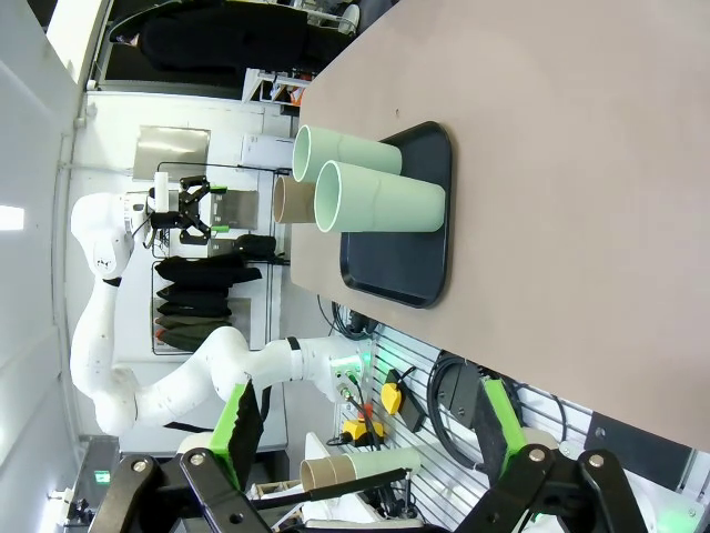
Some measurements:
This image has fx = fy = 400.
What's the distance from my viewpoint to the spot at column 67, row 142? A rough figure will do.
about 311 centimeters

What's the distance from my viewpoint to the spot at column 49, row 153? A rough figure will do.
about 274 centimeters

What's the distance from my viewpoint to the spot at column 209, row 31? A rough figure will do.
about 188 centimeters

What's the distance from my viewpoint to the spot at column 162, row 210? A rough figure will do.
about 72 centimeters

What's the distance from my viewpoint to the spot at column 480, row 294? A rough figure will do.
about 46 centimeters

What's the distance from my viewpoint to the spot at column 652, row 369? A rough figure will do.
about 26 centimeters

